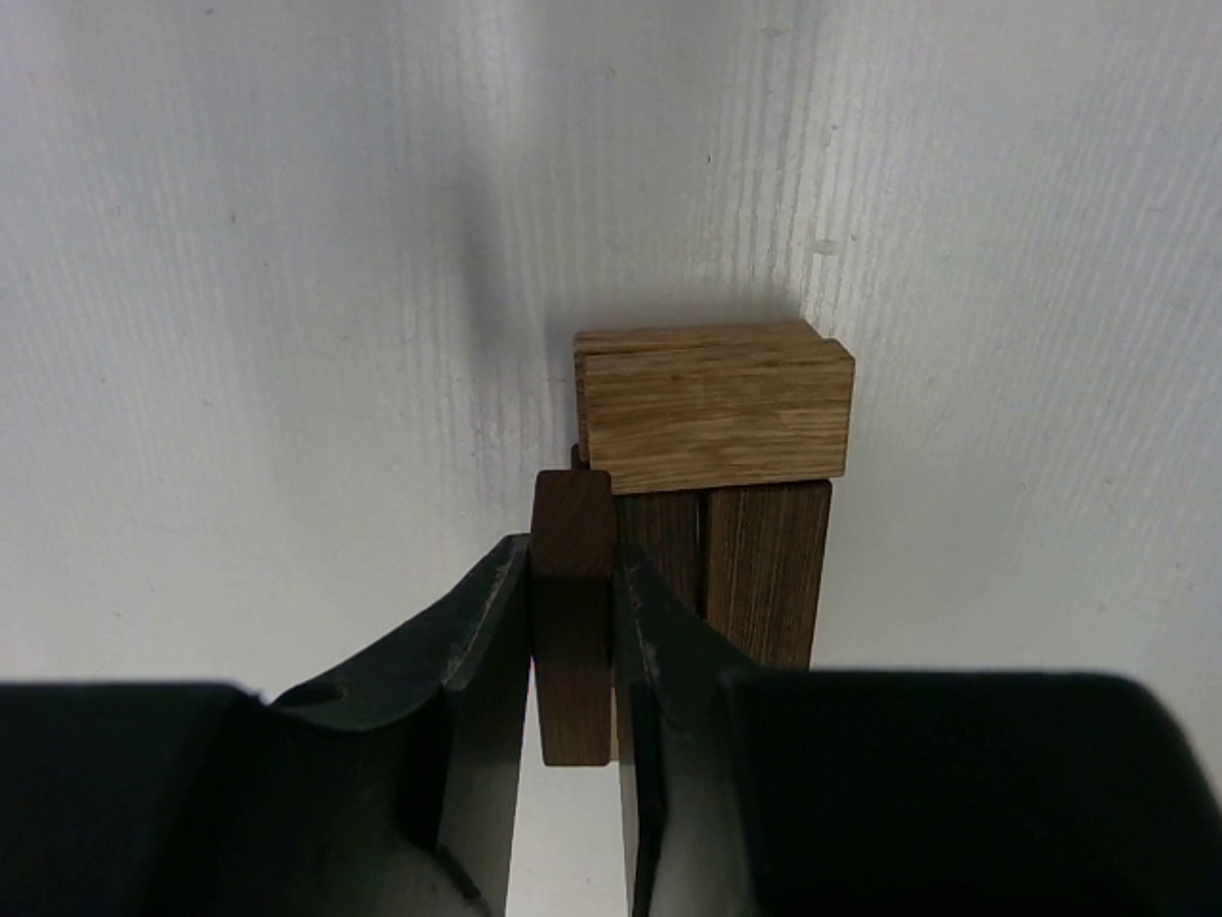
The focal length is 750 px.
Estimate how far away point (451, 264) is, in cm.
17.5
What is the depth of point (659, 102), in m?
0.160
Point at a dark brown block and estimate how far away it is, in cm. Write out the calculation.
Pixel: (766, 533)
Edge pixels: (705, 575), (820, 575)
Apparent size = 820 − 705 = 115 px
Physical size ≈ 2.9 cm
Depth = focal length × physical size / apparent size = 750 × 2.9 / 115 = 18.9 cm
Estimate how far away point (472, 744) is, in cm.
7.7
